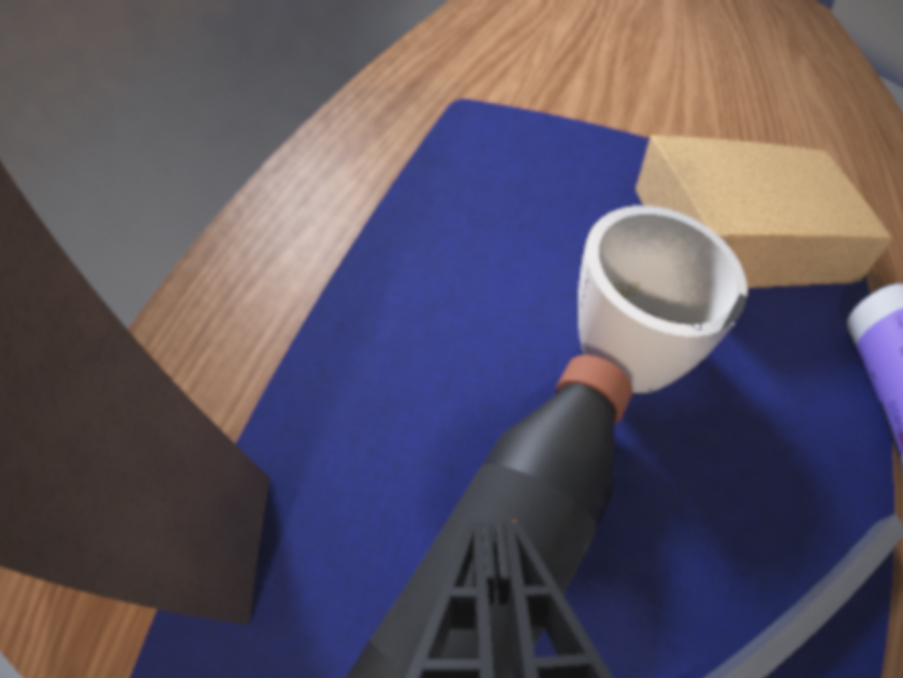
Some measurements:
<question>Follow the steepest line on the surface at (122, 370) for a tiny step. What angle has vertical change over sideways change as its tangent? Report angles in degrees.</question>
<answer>90</answer>
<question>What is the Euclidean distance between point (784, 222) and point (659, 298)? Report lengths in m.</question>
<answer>0.090</answer>
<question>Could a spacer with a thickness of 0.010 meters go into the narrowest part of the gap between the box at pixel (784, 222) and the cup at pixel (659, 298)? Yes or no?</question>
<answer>Yes.</answer>
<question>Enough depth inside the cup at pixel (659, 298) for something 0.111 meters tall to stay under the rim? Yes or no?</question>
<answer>No.</answer>
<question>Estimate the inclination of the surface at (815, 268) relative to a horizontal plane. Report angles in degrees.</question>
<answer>90</answer>
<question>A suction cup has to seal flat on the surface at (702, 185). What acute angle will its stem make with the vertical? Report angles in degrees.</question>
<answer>0</answer>
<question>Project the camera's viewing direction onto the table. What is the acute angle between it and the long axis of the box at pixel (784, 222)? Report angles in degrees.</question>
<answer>86</answer>
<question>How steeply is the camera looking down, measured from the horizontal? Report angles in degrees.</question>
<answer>56</answer>
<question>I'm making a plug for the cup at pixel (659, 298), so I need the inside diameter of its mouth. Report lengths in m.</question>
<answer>0.062</answer>
